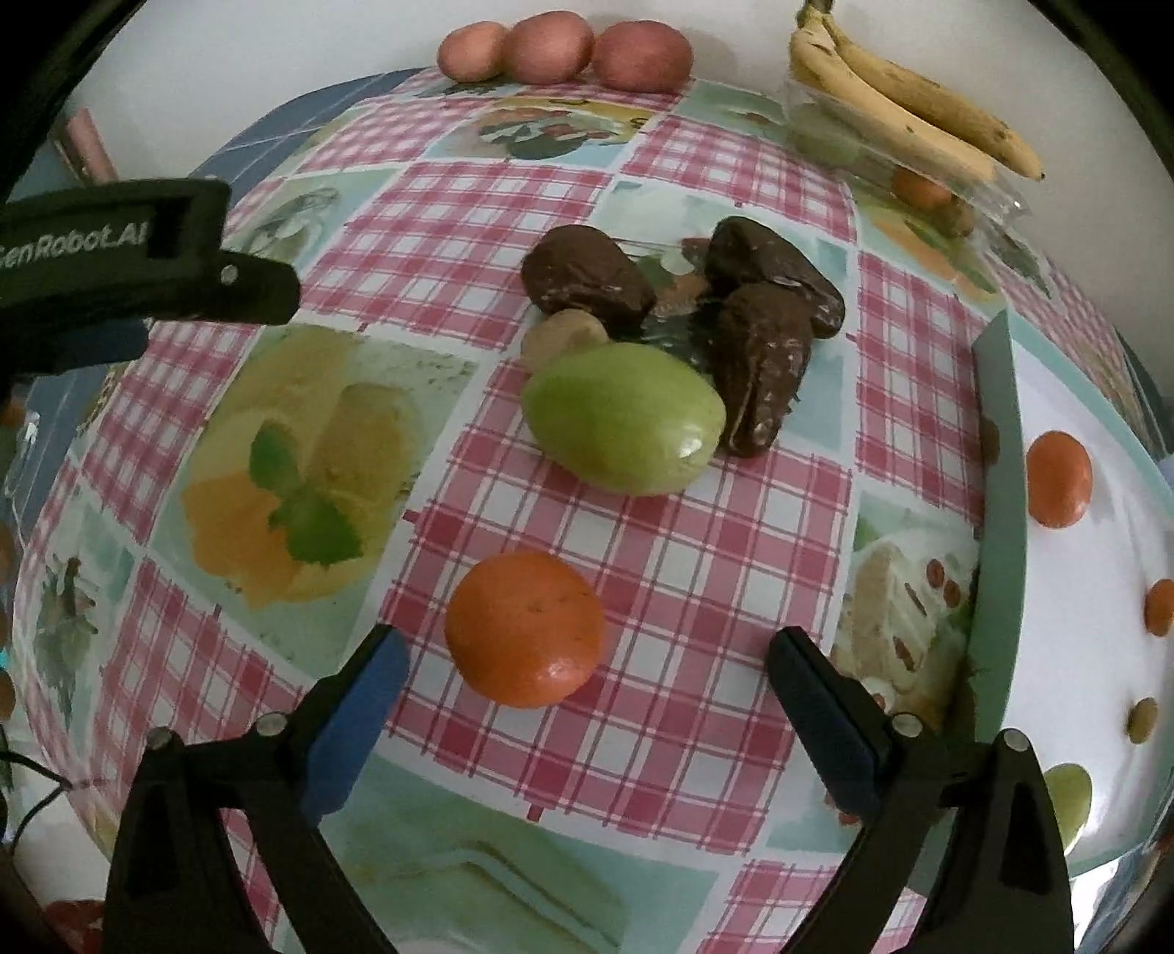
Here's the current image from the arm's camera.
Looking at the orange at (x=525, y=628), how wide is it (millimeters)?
About 35 millimeters
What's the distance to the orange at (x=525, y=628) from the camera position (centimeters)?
About 8.9 centimeters
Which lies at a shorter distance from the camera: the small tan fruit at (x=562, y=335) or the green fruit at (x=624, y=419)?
The green fruit
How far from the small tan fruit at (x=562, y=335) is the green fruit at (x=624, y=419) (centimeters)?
About 4.0 centimeters
